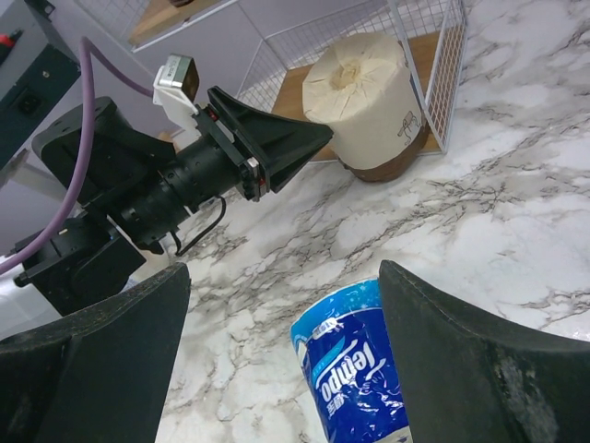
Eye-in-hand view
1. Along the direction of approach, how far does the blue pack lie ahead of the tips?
3 centimetres
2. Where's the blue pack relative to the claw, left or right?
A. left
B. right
B
